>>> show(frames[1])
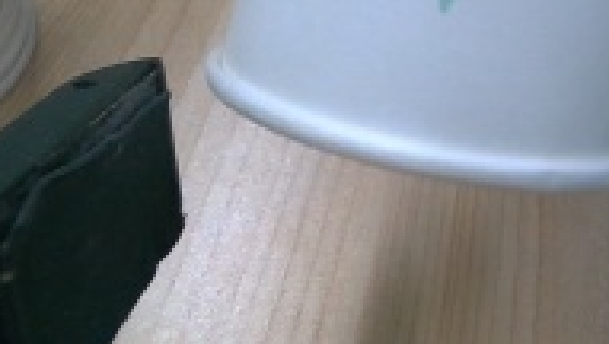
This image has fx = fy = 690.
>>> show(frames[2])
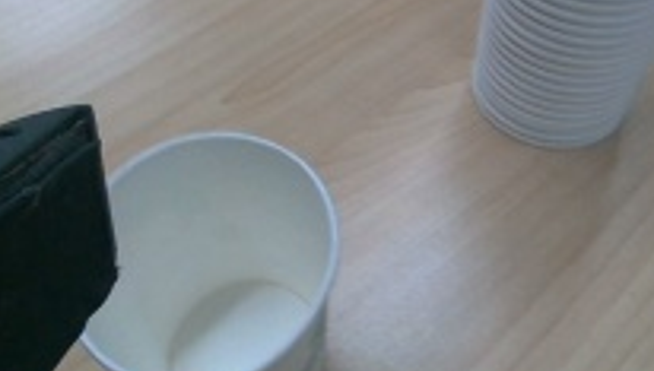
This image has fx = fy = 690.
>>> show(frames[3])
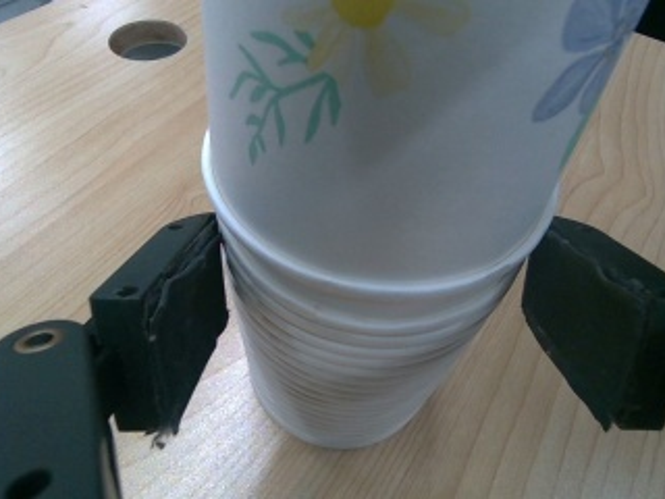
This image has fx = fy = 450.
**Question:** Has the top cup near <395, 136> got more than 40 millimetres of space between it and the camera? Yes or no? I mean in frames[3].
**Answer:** Yes

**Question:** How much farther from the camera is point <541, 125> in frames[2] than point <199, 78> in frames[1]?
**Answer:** 77 millimetres

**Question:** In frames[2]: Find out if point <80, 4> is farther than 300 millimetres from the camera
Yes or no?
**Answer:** Yes

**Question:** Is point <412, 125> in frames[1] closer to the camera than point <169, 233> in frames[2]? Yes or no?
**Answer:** Yes

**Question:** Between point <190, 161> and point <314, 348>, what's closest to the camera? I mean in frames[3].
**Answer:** Point <314, 348>

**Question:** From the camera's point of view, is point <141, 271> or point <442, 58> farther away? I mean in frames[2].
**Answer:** Point <442, 58>

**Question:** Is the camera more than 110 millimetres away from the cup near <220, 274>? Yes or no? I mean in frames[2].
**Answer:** Yes

